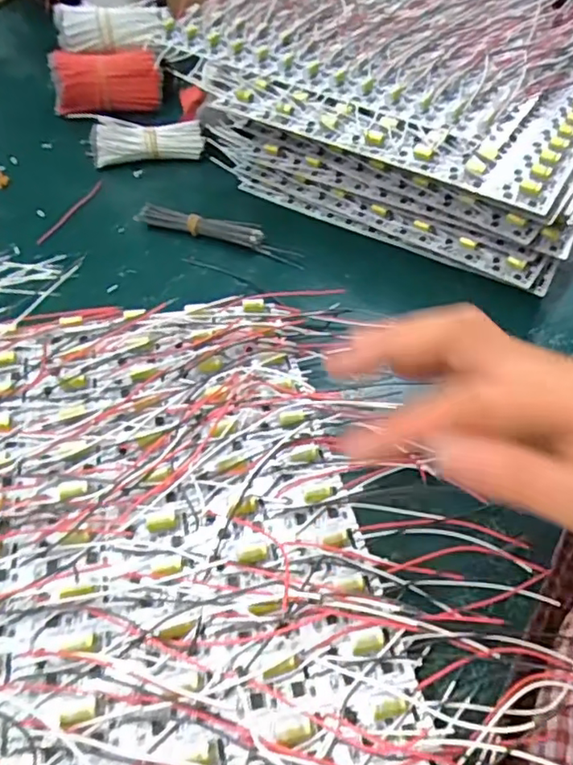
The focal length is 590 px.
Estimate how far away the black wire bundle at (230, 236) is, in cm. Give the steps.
Edge pixels: (140, 210), (301, 255)
True size ≈ 11.8 cm
Apparent size = √((301 - 140)² + (255 - 210)²) = 167 px
Depth = focal length · true size / apparent size = 590 · 11.8 / 167 = 41.7 cm
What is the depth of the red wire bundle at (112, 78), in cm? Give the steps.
Edge pixels: (52, 82), (162, 78)
True size ≈ 9.8 cm
Apparent size = √((162 - 52)² + (82 - 78)²) = 110 px
Depth = focal length · true size / apparent size = 590 · 9.8 / 110 = 52.6 cm
